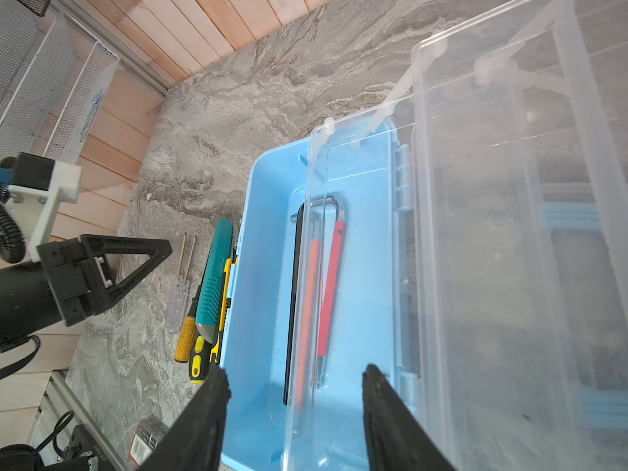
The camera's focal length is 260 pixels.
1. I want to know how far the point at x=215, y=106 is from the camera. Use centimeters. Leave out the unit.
51.7
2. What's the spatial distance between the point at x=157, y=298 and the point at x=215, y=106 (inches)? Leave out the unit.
14.4
